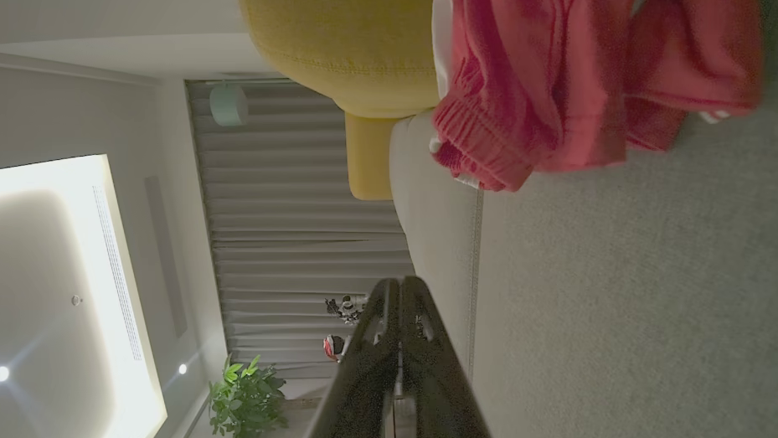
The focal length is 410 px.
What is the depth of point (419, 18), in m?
0.507
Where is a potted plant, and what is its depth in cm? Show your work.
Pixel: (245, 394)
Edges: (213, 427), (276, 377)
Size in pixels = √((276 - 213)² + (427 - 377)²) = 80 px
True size ≈ 66.3 cm
Distance = focal length · true size / size in pixels = 410 · 66.3 / 80 = 339.8 cm
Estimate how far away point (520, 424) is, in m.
0.318
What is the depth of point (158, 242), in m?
3.633
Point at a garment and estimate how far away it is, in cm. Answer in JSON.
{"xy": [580, 79], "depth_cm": 14.1}
